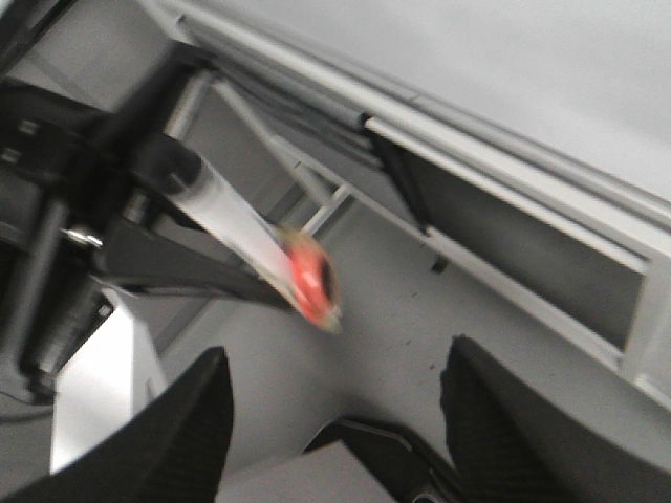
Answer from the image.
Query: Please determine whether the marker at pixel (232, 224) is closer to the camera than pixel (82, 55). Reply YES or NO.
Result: YES
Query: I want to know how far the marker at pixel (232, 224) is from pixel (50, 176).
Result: about 63 millimeters
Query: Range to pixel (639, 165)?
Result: about 281 millimeters
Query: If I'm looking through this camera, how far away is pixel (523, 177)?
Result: about 382 millimeters
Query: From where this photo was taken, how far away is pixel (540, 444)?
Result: about 72 millimeters
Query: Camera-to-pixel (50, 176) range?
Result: about 178 millimeters
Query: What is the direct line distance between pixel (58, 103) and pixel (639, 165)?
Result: about 283 millimeters
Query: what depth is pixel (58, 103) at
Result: about 198 millimeters
